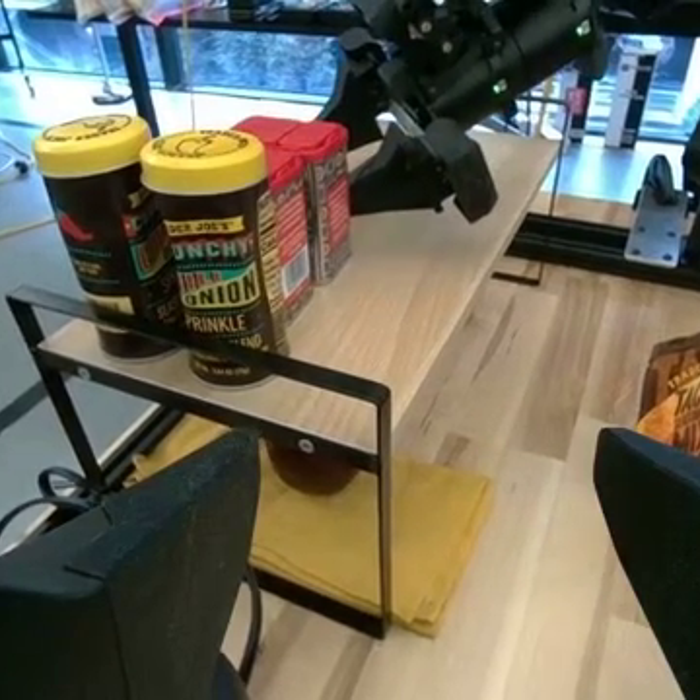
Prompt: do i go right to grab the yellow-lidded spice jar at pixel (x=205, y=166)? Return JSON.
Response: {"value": false}

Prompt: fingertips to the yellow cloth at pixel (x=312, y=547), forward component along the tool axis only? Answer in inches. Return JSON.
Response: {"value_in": 9.1}

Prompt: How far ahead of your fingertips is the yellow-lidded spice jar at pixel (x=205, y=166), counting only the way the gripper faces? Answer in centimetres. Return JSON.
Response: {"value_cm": 15.1}

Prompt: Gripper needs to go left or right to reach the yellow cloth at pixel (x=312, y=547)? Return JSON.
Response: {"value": "left"}

